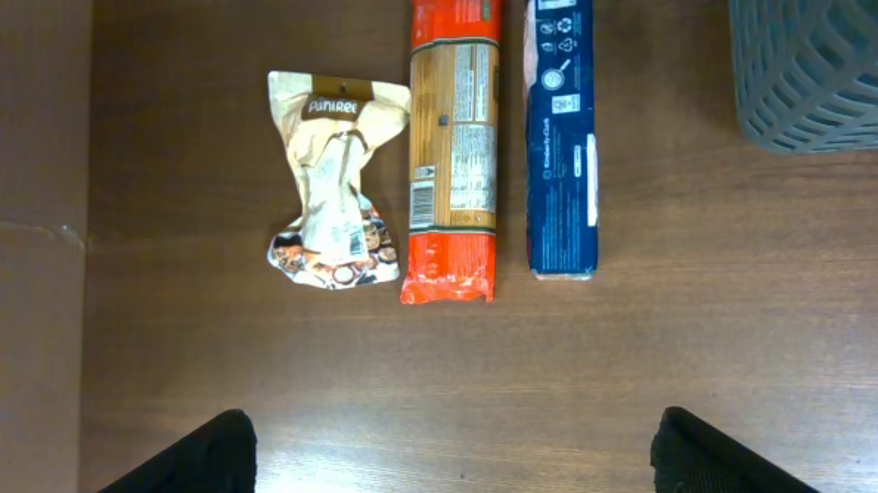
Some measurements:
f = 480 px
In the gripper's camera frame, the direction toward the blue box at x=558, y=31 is up.
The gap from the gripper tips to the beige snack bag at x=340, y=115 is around 44.1 centimeters.
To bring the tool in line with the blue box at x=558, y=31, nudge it right.
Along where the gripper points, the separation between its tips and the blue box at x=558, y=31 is 36.3 centimeters.
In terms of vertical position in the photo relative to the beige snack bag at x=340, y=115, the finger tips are further down.
